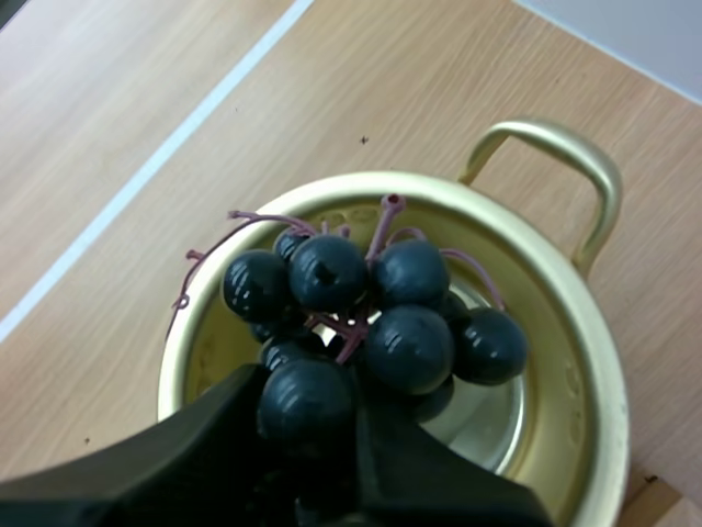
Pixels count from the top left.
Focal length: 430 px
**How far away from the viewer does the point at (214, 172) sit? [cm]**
That's 27.2 cm.

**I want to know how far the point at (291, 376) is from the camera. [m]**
Around 0.093 m.

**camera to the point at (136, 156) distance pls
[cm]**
Around 29.1 cm.

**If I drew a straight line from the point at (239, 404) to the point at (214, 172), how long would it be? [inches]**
Around 8.2 in, point to point.

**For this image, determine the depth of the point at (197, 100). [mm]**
289 mm, roughly.

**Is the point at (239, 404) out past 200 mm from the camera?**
no

